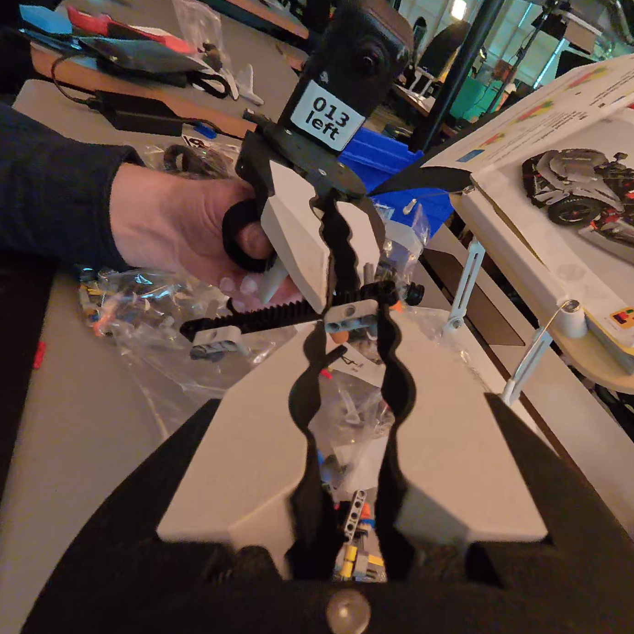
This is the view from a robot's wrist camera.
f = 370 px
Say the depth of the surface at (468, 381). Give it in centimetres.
9.4
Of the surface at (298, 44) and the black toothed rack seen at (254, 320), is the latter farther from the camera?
No.
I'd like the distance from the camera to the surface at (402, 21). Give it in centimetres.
22.1
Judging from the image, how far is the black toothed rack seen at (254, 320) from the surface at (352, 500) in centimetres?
16.6
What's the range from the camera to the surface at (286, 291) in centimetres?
23.4
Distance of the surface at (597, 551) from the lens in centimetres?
5.2
